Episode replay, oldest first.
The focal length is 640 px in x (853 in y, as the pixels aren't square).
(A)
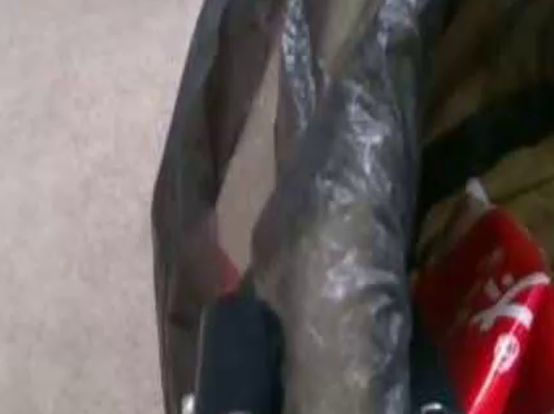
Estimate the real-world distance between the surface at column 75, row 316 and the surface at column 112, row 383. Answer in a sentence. I'd say 10.5 centimeters.
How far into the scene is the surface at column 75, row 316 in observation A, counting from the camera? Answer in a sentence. Its depth is about 74.0 centimeters.
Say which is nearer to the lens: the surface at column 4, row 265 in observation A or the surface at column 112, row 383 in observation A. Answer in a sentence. The surface at column 112, row 383 in observation A is the nearer one.
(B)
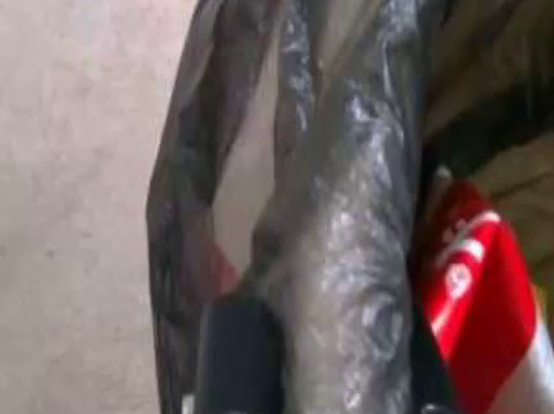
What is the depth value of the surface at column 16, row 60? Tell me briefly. Close to 71.3 centimeters.
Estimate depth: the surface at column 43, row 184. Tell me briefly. About 63.4 centimeters.
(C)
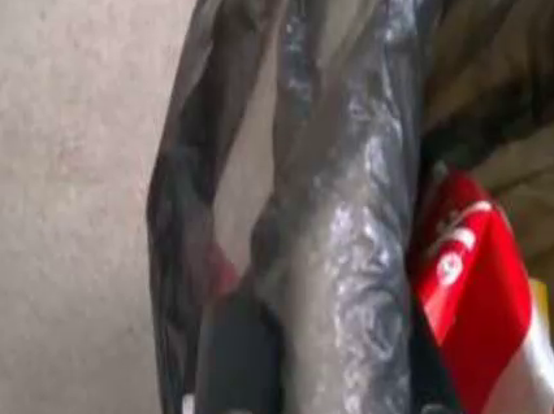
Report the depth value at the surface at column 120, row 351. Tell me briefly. Looks like 41.4 centimeters.
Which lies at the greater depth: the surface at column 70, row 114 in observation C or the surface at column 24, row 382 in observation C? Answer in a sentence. That would be the surface at column 70, row 114 in observation C.
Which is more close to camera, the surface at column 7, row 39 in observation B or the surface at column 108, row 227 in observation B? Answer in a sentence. That's the surface at column 108, row 227 in observation B.
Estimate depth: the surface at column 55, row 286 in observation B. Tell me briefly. Maybe 58.1 centimeters.
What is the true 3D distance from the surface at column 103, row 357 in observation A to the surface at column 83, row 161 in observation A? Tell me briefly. ~31.1 centimeters
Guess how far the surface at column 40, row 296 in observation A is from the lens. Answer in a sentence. The camera is 76.2 centimeters from the surface at column 40, row 296 in observation A.
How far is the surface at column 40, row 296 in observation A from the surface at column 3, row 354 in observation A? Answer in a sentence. My estimate is 7.6 centimeters.
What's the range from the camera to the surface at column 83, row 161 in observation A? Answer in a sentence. It's about 93.6 centimeters away.
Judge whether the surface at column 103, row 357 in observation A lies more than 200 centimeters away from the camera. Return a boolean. false
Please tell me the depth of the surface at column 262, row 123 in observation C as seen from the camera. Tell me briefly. Depth: 16.3 centimeters.
